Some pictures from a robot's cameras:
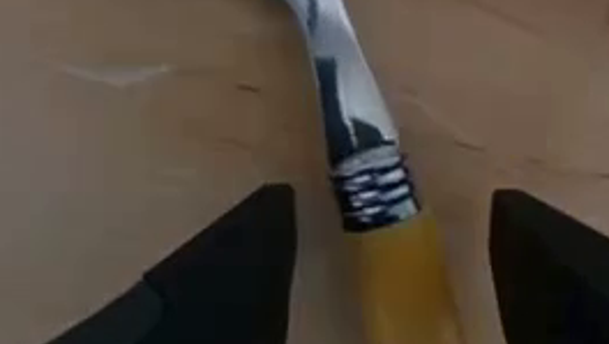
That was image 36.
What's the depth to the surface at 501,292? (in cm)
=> 10.1 cm
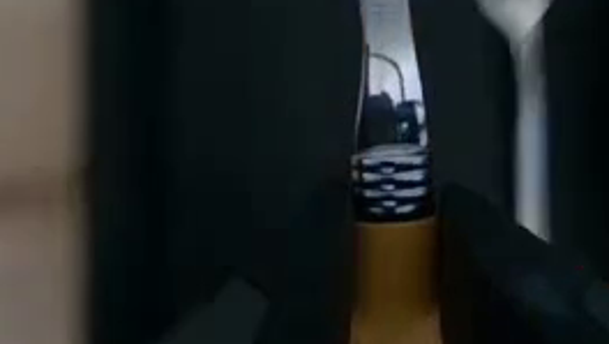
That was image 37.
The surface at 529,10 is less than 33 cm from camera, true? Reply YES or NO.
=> YES
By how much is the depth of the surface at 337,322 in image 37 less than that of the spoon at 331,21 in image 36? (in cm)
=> 3.2 cm
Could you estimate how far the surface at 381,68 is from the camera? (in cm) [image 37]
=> 9.7 cm
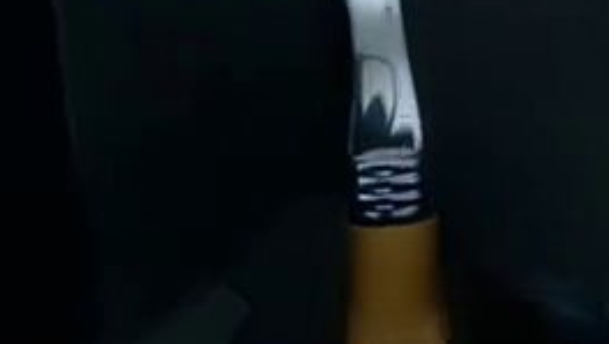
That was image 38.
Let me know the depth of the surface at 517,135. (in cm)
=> 11.1 cm
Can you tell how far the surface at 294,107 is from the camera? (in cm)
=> 10.7 cm
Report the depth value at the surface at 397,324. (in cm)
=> 10.0 cm
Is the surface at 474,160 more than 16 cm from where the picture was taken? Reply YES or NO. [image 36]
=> NO
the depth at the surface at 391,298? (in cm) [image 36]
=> 10.8 cm
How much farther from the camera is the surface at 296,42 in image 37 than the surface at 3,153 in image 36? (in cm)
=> 9.2 cm
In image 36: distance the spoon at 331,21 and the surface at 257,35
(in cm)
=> 1.1 cm
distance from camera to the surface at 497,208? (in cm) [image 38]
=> 11.2 cm
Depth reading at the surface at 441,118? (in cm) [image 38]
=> 10.9 cm
